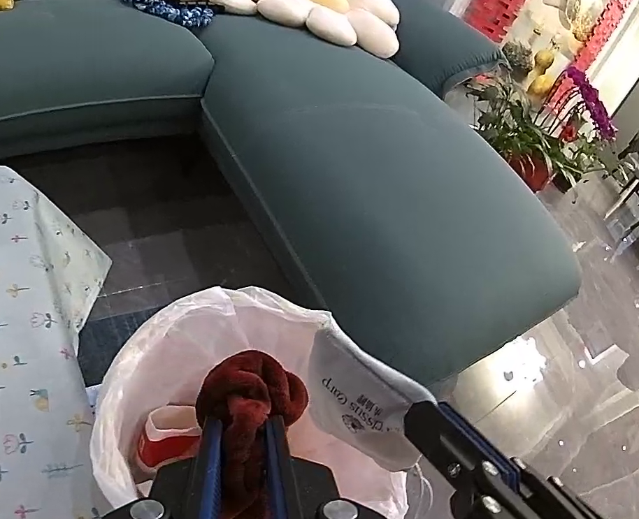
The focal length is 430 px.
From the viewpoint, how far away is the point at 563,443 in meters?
1.227

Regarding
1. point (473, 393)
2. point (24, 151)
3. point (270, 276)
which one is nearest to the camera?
point (24, 151)

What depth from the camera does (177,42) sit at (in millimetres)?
852

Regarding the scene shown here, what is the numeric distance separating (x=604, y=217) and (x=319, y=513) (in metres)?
4.468

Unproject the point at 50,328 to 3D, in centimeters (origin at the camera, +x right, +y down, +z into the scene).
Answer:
(-21.9, 5.3, 30.0)

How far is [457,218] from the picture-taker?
29.11 inches

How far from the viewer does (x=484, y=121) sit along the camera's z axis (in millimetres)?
1640

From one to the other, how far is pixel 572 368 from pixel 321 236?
1452 millimetres

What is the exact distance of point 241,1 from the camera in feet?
3.568

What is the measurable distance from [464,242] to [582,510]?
607 mm

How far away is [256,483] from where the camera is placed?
10.2 cm

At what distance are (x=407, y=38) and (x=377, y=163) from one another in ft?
2.710

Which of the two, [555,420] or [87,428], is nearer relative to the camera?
[87,428]

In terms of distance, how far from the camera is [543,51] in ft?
6.407

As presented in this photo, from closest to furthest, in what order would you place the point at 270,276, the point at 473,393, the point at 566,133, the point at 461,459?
the point at 461,459 → the point at 270,276 → the point at 473,393 → the point at 566,133

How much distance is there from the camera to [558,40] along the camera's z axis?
1.938 m

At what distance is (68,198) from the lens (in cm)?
93.8

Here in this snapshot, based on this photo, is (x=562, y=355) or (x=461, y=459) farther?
(x=562, y=355)

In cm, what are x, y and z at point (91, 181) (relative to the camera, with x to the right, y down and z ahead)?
(-58.2, -22.0, 100.3)

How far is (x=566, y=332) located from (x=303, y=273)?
1545 mm

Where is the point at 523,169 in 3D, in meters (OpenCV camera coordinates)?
(0.878, -0.399, 1.664)

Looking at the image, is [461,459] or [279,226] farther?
[279,226]

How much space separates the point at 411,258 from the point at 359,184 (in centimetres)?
15.1
